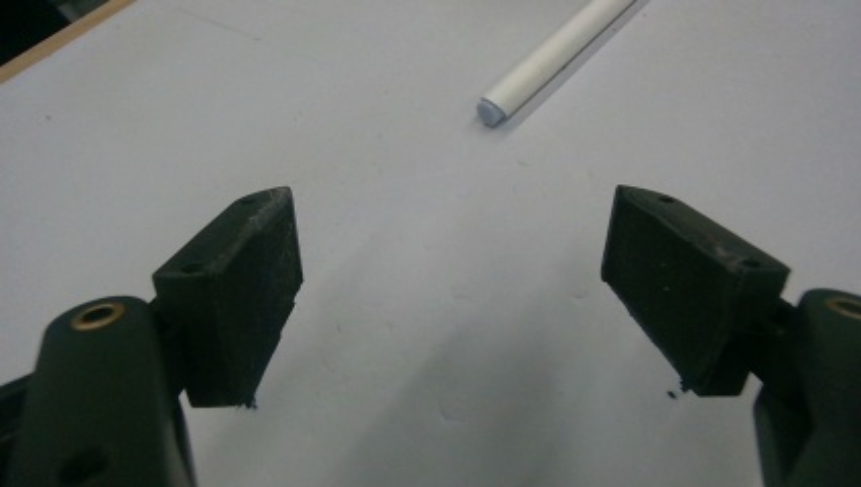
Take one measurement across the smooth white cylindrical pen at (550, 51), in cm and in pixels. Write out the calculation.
Physical size ≈ 1.4 cm
Opposite edges: (542, 42), (564, 67)
Size in the image = √((564 − 542)² + (67 − 42)²) = 33 px
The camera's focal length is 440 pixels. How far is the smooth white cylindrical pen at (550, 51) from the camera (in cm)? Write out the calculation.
Distance = focal length × physical size ÷ size in the image = 440 × 1.4 ÷ 33 = 18.7 cm
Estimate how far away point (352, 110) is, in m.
0.203
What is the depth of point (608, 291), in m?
0.131
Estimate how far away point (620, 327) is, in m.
0.125
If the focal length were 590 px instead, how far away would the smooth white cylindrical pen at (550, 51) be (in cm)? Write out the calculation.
Distance = focal length × physical size ÷ size in the image = 590 × 1.4 ÷ 33 = 25.0 cm
